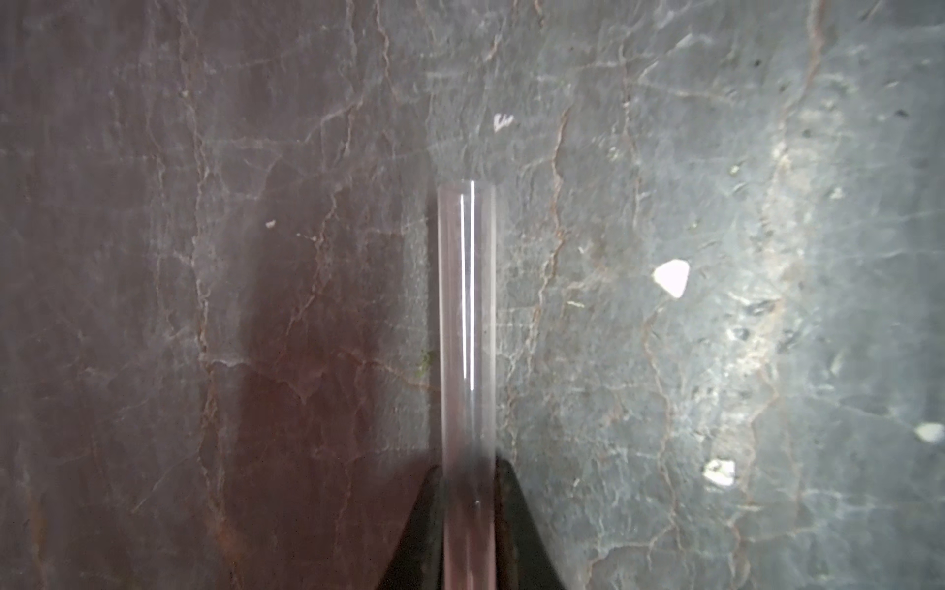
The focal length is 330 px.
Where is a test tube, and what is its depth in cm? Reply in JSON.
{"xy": [474, 339], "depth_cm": 9.8}
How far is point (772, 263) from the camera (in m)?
0.08
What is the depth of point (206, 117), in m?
0.11
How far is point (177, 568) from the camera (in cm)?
12.7
